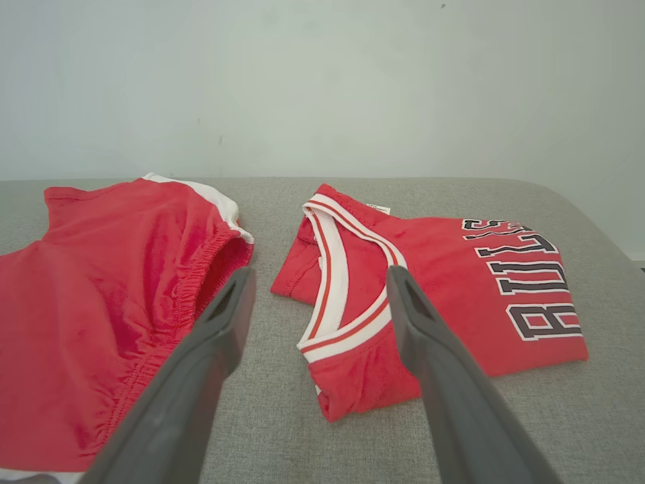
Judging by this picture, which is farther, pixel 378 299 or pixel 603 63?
pixel 603 63

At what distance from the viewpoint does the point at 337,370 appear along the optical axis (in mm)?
199

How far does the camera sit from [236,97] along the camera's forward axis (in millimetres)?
572

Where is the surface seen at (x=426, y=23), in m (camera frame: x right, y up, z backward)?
(0.159, 0.333, -0.491)

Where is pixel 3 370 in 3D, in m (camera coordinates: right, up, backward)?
(-0.219, -0.088, -0.222)

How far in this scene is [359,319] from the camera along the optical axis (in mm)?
223

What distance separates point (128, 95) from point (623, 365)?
74.4 cm

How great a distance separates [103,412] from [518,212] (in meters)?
0.432

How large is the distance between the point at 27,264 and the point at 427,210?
40.6 cm

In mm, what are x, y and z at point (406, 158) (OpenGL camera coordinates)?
(160, 157, -619)

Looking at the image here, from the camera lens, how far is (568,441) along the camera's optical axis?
0.604 ft

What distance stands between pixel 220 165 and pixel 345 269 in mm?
471

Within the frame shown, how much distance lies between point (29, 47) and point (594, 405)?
86.1 centimetres

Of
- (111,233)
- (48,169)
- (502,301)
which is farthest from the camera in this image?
(48,169)

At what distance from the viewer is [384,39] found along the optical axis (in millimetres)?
507

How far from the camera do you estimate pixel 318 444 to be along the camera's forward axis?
19.1cm

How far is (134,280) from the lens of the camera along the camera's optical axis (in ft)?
0.855

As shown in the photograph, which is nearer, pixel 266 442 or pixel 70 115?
pixel 266 442

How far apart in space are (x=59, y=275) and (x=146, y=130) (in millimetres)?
440

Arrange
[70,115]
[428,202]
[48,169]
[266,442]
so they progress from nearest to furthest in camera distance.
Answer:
[266,442] < [428,202] < [70,115] < [48,169]

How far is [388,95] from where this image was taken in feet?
1.820

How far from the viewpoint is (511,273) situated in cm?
24.0
